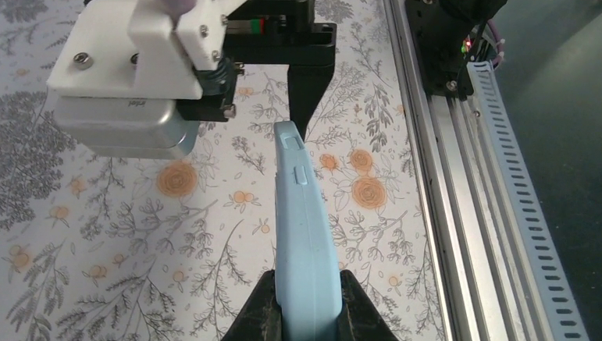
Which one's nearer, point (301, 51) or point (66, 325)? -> point (301, 51)
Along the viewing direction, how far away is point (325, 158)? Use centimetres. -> Estimated at 38.5 cm.
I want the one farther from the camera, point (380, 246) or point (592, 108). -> Point (592, 108) is the more distant one.
